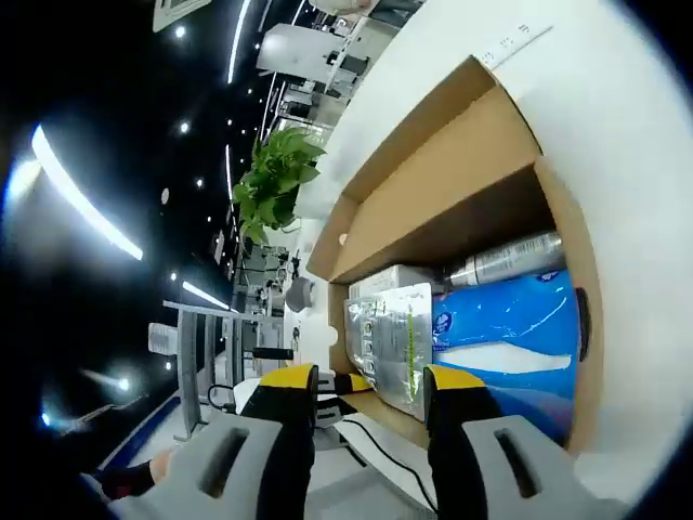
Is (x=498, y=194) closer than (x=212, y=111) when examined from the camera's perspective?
Yes

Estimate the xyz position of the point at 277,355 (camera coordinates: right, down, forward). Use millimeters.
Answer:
(-442, 464, 1036)

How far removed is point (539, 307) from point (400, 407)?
0.152 meters

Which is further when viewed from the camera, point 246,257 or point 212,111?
point 246,257

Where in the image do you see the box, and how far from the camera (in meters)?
(455,163), 0.147 meters

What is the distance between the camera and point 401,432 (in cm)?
13.5

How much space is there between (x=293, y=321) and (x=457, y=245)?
1.074m

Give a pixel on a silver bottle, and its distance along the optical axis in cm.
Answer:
(504,258), 14.4 cm

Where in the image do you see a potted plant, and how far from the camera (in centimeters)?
[271, 184], 54.8 centimeters

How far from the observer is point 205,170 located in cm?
319.5

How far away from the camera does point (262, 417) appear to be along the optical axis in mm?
62

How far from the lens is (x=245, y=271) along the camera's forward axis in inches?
209.23

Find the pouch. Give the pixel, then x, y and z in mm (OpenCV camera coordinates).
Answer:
(395,347), at (29, 76, 199)

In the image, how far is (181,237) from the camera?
2.830 metres

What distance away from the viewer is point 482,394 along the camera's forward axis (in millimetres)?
74

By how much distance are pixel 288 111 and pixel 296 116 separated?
0.281m

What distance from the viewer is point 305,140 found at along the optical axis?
0.566 meters

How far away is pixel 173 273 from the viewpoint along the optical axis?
2.662 m

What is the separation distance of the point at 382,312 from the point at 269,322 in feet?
7.452

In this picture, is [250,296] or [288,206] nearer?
[288,206]

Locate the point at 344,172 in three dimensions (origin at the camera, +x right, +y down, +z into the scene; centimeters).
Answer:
(-6.0, -27.9, 65.1)
